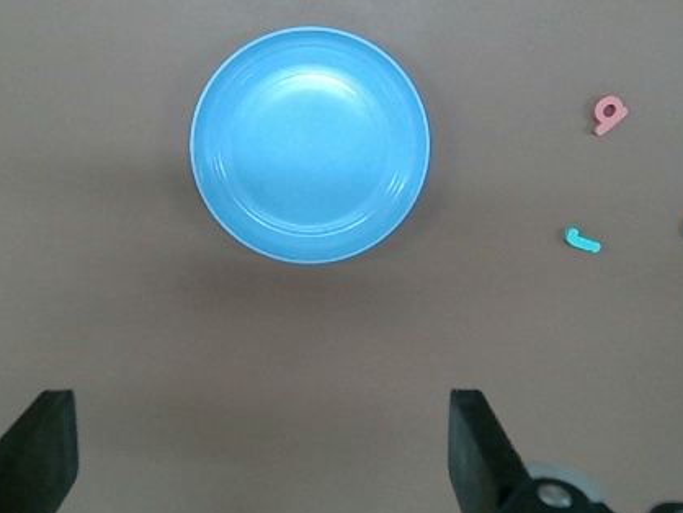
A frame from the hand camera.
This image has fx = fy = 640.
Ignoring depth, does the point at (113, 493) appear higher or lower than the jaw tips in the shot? lower
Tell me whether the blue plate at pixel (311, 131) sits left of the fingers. no
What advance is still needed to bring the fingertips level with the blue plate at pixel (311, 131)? 380 mm
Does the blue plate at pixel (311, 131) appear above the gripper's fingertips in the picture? yes
